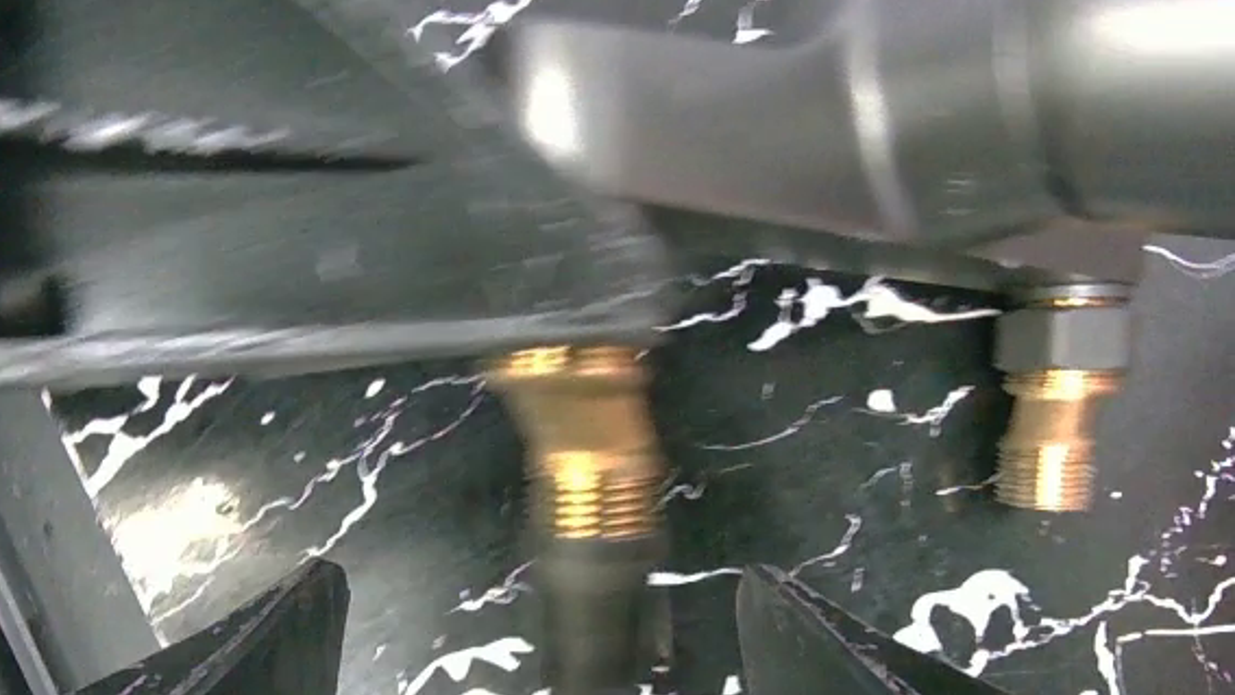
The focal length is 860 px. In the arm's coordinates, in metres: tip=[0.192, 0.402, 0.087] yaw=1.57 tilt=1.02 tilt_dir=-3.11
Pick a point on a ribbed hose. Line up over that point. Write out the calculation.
Ribbed hose: pixel (589, 578)
Where the gripper would land: (536, 580)
Error right in the image ~ 0.009 m
Error up in the image ~ 0.000 m
Image right, in the arm's axes = (cos(yaw), sin(yaw)) = (cos(1.57), sin(1.57)) = (0.001, 1.000)
Image up, in the arm's axes = (-sin(yaw), cos(yaw)) = (-1.000, 0.001)
Move = error right * image right + error up * image up = 0.009 * (0.001, 1.000) + 0.000 * (-1.000, 0.001) = (0.000, 0.009) m
Goal = tip + move = (0.192, 0.402) + (0.000, 0.009) = (0.192, 0.411) m
Distance to move = sqrt(0.000**2 + 0.009**2) = 0.009 m
Lined up before the move (within 0.02 m)? 0.009 < 0.02, so yes
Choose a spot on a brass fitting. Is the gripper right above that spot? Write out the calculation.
Brass fitting: pixel (578, 399)
Where the gripper would land: (536, 580)
Error right in the image ~ 0.008 m
Error up in the image ~ 0.025 m
Image right, in the arm's axes = (cos(yaw), sin(yaw)) = (cos(1.57), sin(1.57)) = (0.001, 1.000)
Image up, in the arm's axes = (-sin(yaw), cos(yaw)) = (-1.000, 0.001)
Move = error right * image right + error up * image up = 0.008 * (0.001, 1.000) + 0.025 * (-1.000, 0.001) = (-0.025, 0.008) m
Goal = tip + move = (0.192, 0.402) + (-0.025, 0.008) = (0.167, 0.410) m
Distance to move = sqrt((-0.025)**2 + 0.008**2) = 0.026 m
Lined up (within 0.02 m)? 0.026 >= 0.02, so no
